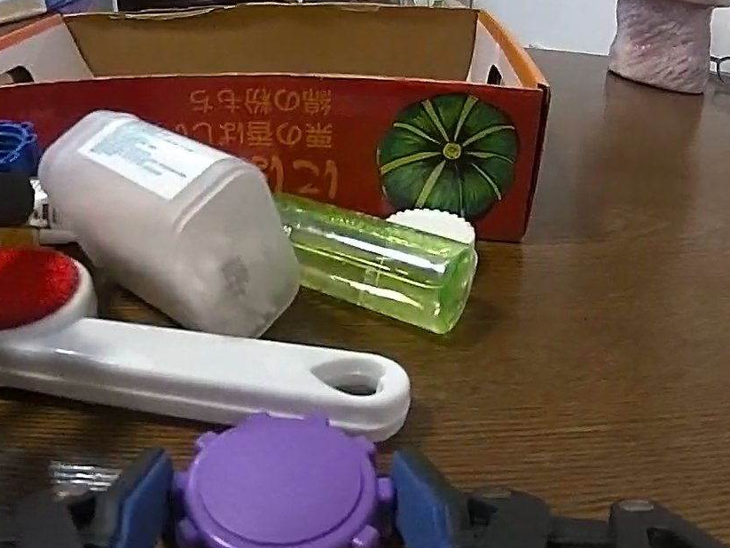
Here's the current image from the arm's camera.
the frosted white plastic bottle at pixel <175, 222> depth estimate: 18.9 centimetres
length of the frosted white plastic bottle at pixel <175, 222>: 10.0 centimetres
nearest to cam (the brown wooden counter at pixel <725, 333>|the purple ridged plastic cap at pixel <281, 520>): the purple ridged plastic cap
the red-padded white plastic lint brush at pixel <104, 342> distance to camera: 18.9 centimetres
